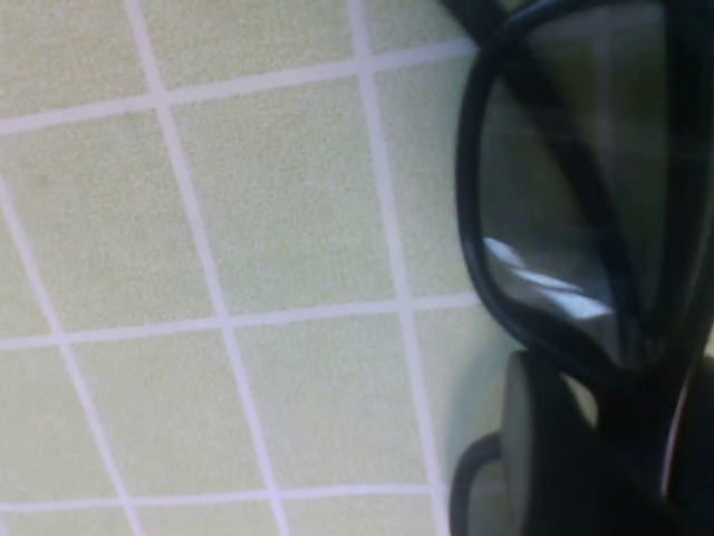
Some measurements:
<question>Tell me the distance from the viewpoint to the spot at (x=643, y=197). I need it in inches.</question>
<answer>4.9 inches</answer>
<question>Of the two, the spot at (x=112, y=337) and the spot at (x=667, y=213), which one is farther back?</question>
<answer>the spot at (x=112, y=337)</answer>
<question>Work out which of the spot at (x=304, y=232) and the spot at (x=696, y=362) is closer to the camera.</question>
<answer>the spot at (x=696, y=362)</answer>
